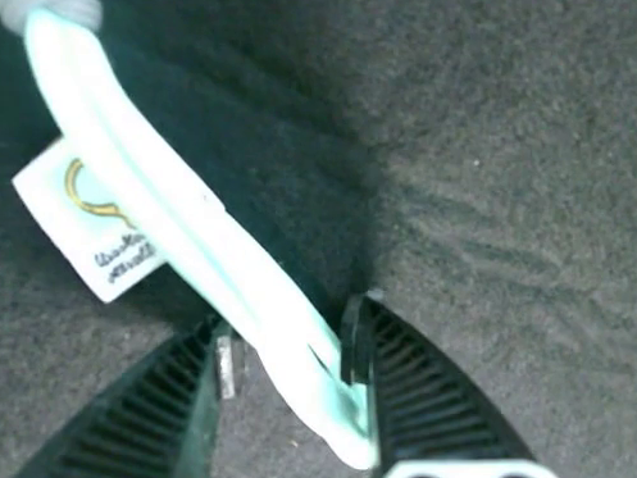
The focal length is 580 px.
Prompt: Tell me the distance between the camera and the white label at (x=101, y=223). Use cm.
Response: 11.7 cm

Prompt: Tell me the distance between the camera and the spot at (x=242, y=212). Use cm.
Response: 13.2 cm

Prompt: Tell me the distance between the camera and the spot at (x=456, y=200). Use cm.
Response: 14.4 cm

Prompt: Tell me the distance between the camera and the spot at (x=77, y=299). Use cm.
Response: 12.7 cm

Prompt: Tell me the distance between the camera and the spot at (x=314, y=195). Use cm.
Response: 13.4 cm

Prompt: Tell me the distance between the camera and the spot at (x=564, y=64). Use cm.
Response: 14.0 cm

